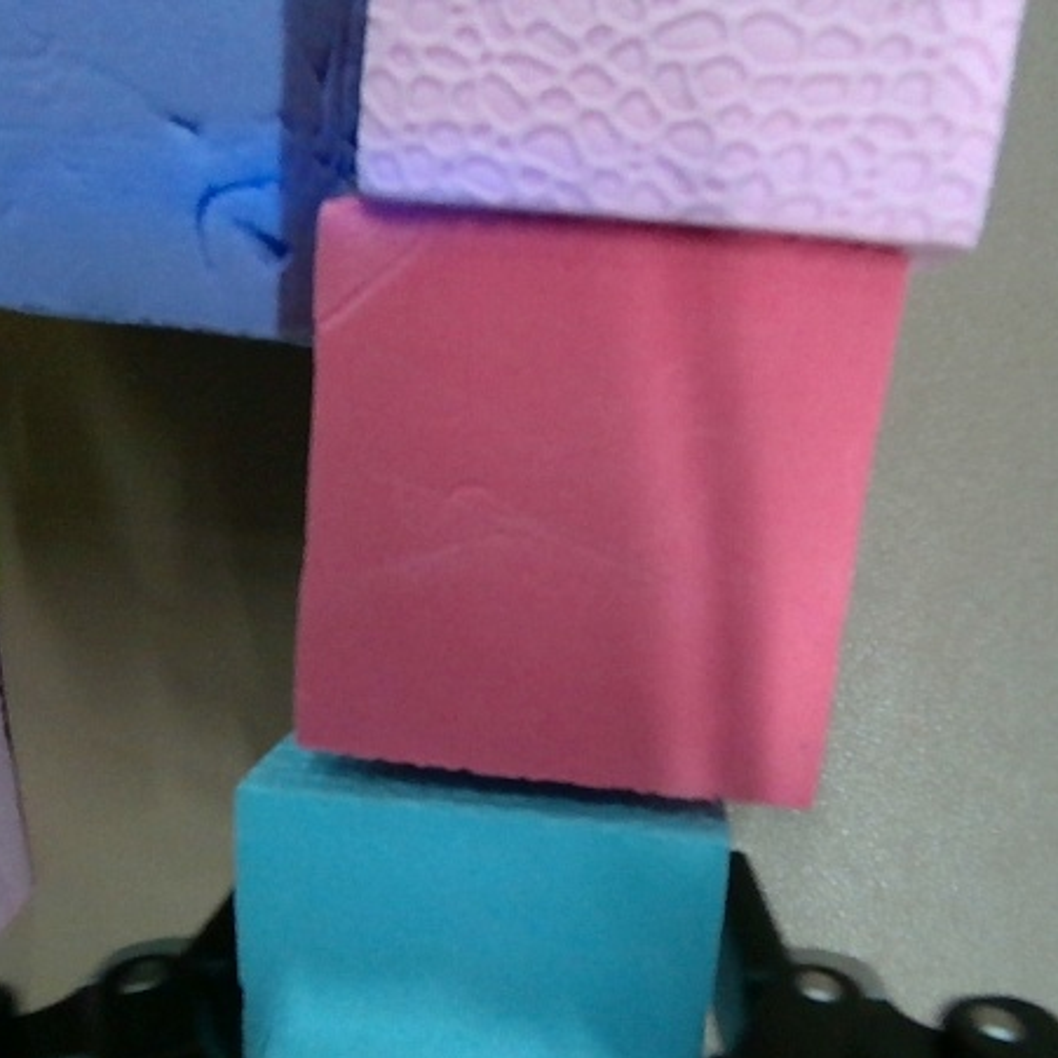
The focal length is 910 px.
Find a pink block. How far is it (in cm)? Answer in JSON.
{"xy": [688, 104], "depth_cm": 8.2}
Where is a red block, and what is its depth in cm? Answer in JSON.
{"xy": [589, 491], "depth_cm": 9.3}
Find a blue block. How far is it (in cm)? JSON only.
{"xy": [43, 153], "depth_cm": 9.0}
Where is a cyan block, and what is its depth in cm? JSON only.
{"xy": [482, 937], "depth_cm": 10.6}
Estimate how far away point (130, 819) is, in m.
0.172
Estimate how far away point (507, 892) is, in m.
0.105
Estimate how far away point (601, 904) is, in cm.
10.5
